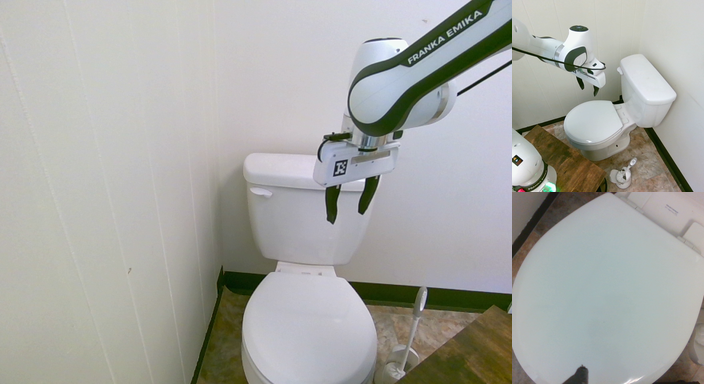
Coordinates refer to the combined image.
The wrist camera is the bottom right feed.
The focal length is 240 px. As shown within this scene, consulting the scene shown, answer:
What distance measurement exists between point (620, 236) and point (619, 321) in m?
0.139

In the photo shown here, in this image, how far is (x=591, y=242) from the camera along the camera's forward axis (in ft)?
1.303

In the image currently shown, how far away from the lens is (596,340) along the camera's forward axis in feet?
1.239

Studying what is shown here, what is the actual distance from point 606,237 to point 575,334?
0.164 m

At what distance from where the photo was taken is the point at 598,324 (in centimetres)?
38.0

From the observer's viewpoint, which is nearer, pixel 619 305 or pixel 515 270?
pixel 619 305

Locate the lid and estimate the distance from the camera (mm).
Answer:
[606,292], 386 mm

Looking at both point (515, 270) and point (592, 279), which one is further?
point (515, 270)

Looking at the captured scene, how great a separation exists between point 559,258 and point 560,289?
0.052 meters

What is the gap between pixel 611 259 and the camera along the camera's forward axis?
394 mm

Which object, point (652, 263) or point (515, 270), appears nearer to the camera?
point (652, 263)

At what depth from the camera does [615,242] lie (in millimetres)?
398

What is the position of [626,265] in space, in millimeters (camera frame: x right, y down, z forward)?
(30, -37, 393)

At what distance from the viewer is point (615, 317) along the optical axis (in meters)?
0.382

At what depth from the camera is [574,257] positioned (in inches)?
15.48

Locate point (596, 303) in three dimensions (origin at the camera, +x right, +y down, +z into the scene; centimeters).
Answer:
(-1.7, 2.4, 38.4)

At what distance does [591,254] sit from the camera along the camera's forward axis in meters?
0.394

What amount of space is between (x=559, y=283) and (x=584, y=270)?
0.148 ft
